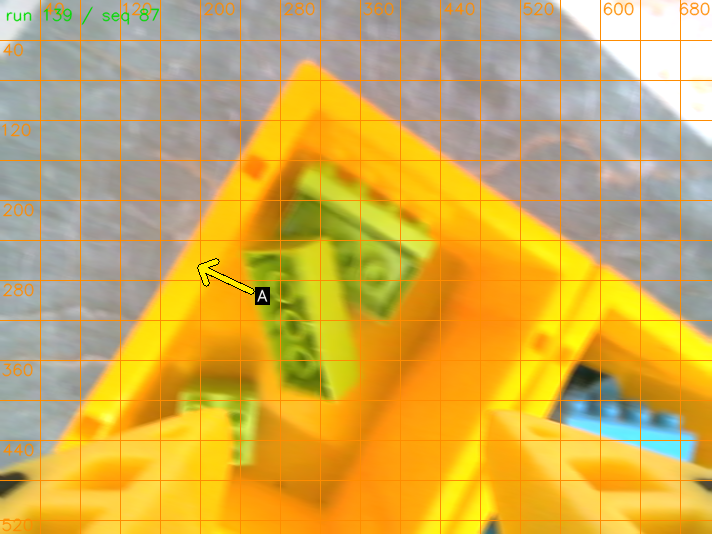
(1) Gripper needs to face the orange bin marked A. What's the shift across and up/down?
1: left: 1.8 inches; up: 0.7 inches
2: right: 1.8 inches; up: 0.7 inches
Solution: 1
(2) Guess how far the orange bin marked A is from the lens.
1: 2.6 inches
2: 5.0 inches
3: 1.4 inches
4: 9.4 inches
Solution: 2
